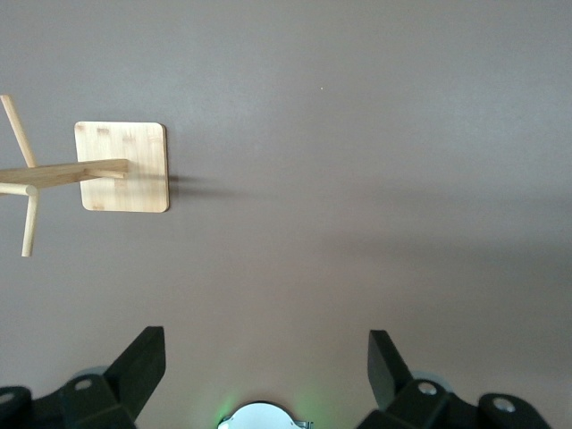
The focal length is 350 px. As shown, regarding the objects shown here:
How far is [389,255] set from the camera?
65.0cm

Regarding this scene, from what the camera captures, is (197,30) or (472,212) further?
(472,212)

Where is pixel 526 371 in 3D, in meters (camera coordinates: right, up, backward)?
(0.479, -0.308, -0.691)

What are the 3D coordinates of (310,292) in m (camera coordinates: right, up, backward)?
(0.042, -0.144, -0.673)

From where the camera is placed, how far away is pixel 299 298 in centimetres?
67.6

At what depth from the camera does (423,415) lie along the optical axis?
0.308ft

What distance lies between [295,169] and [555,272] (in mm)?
525

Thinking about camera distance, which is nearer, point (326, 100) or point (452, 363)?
point (326, 100)

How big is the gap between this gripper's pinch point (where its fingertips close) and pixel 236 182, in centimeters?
49.2

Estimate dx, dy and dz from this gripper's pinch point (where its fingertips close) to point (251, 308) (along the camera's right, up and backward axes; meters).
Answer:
(-0.063, -0.117, -0.521)

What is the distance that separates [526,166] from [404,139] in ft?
0.730

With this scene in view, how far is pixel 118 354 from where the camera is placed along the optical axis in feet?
2.361

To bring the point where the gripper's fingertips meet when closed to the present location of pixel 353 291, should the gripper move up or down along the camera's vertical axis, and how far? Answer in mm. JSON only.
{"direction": "down", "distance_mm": 80}

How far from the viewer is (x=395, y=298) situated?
2.192 feet

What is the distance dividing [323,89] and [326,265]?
0.318m

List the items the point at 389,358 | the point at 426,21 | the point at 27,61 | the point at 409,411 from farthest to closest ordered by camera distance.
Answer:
the point at 27,61, the point at 426,21, the point at 389,358, the point at 409,411

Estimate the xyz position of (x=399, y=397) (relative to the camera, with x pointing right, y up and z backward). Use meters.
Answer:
(0.034, -0.055, -0.106)

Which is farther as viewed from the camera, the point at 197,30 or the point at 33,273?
the point at 33,273

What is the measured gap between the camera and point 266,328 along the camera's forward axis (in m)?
0.693

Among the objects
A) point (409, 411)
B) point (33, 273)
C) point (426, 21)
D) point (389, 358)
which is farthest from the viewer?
point (33, 273)

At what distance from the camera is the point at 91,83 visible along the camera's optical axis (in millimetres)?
604

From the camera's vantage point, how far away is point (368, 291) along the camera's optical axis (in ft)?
2.190

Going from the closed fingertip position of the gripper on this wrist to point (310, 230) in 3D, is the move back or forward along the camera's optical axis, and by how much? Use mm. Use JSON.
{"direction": "forward", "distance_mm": 482}

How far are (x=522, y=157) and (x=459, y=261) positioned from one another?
21.2 centimetres

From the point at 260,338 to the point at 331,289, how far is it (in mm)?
177

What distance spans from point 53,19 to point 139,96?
0.186 metres

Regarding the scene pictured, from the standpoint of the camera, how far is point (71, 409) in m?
0.097
